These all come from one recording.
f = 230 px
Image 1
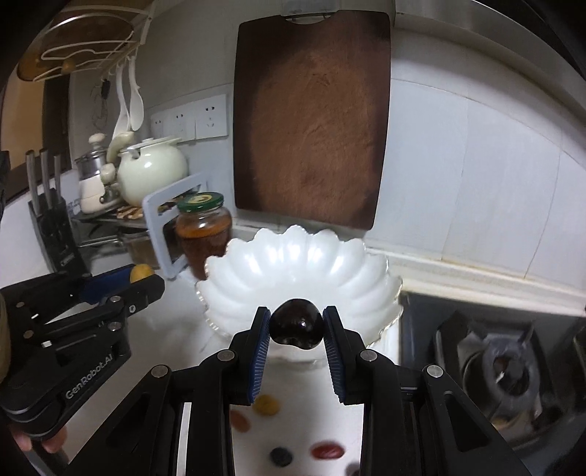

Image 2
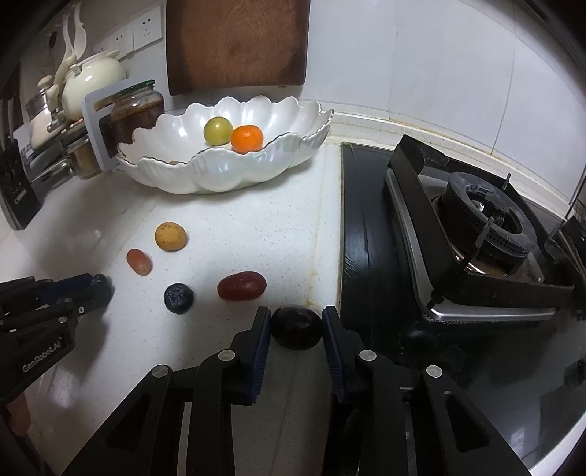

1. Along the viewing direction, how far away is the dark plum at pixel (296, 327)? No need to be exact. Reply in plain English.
Its depth is about 109 millimetres.
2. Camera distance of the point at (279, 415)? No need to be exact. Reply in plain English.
Looks like 98 millimetres.
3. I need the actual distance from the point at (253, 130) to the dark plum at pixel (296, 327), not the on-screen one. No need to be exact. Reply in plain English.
That's roughly 260 millimetres.
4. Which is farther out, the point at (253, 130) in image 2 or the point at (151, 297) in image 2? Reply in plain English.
I think the point at (253, 130) in image 2.
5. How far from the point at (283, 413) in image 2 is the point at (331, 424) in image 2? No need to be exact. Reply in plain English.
It's about 26 millimetres.
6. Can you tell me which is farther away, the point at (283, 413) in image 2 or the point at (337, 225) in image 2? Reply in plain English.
The point at (337, 225) in image 2, by depth.
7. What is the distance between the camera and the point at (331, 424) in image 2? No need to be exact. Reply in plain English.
Looks like 91 millimetres.
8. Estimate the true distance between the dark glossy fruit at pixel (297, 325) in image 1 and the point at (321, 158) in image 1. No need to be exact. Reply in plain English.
It's about 300 millimetres.
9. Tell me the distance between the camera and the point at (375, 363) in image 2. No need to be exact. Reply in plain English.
Its depth is about 70 millimetres.
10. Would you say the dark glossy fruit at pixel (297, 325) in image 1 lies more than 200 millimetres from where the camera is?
no
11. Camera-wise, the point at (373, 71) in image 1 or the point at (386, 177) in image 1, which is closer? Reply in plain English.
The point at (373, 71) in image 1 is the nearer one.
